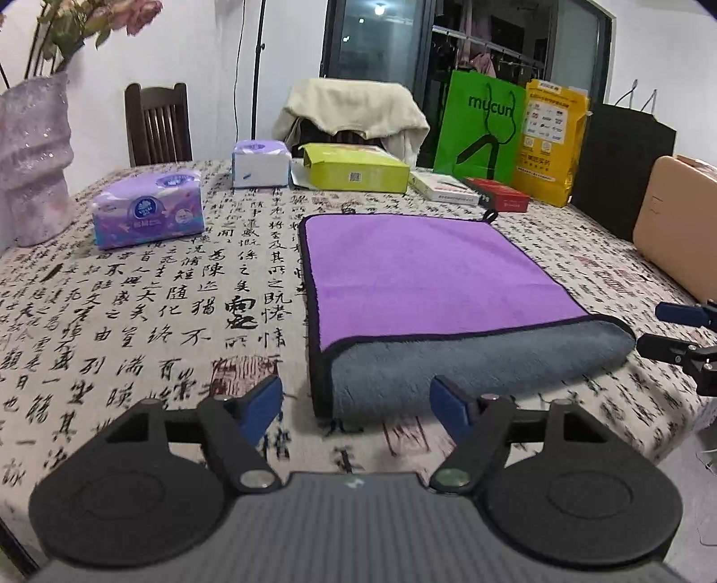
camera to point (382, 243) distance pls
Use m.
Point (382, 243) sits about 0.370 m away.
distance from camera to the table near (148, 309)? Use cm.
It's about 23.8 cm away.
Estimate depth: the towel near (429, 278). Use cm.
Estimated at 31.6 cm.
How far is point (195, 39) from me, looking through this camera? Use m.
Around 0.983 m.
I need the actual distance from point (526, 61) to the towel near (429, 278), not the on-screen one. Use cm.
I'd say 343.8 cm.
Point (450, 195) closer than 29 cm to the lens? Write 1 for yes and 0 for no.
0
